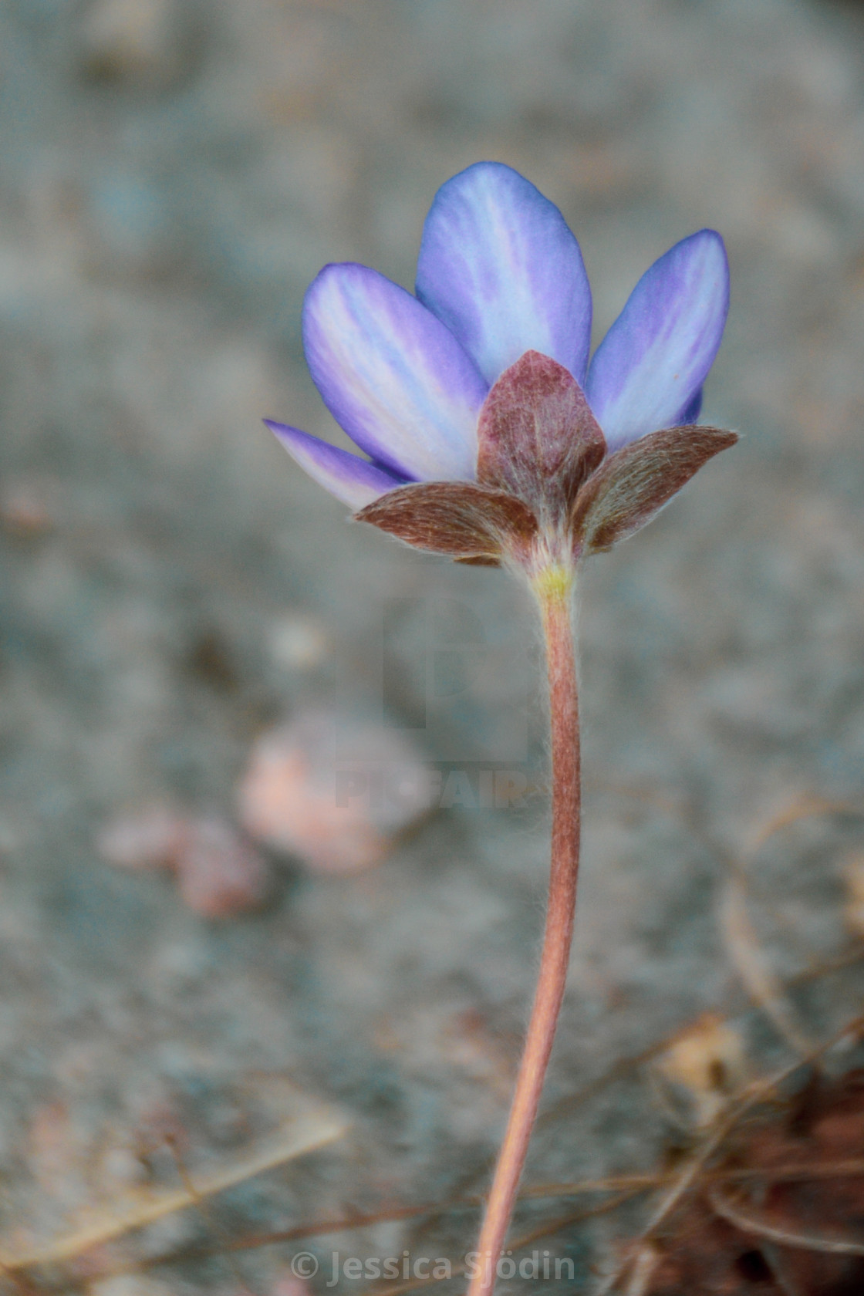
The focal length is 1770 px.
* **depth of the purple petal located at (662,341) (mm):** 86
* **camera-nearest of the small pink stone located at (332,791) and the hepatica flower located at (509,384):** hepatica flower
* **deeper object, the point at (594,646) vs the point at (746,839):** point at (594,646)
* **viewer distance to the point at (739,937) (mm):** 126
